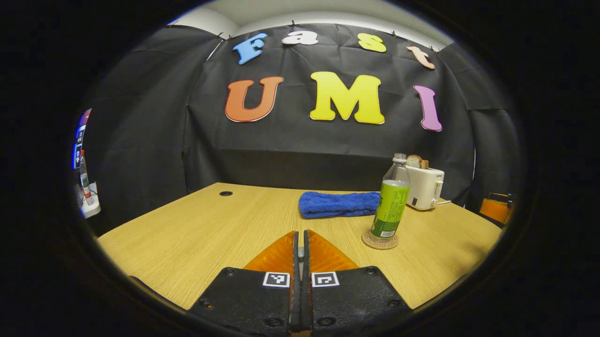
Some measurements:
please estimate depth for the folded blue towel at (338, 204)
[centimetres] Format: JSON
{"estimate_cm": 40.1}

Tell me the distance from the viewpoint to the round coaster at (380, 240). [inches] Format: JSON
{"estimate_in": 9.7}

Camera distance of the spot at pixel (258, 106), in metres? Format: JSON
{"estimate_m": 0.636}

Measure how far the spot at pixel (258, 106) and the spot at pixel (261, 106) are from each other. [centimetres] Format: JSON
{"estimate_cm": 2.2}

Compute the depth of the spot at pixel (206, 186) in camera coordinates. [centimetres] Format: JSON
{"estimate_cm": 71.5}

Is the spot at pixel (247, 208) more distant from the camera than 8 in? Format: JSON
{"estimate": true}

